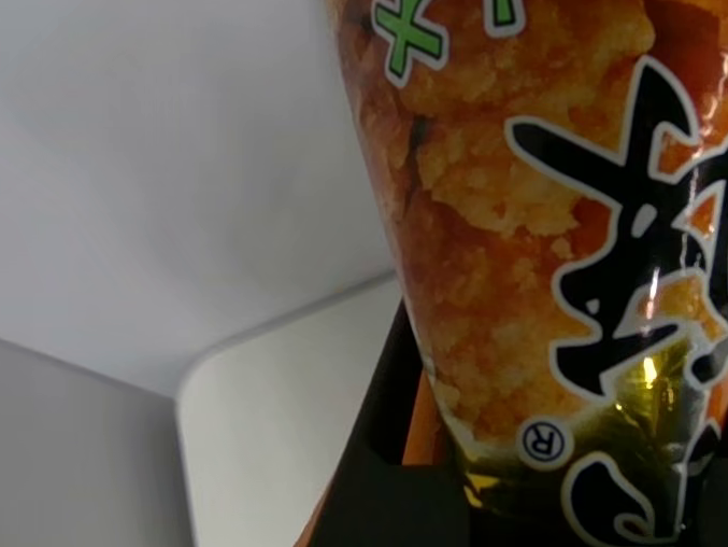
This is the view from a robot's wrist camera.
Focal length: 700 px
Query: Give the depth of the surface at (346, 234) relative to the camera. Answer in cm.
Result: 33.6
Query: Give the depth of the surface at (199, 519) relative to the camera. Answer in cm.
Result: 36.3
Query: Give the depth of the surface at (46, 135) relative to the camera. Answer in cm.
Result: 24.5
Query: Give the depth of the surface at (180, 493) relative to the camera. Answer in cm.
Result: 38.9
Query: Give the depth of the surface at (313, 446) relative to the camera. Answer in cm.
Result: 35.6
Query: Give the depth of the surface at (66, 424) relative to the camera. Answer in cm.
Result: 33.6
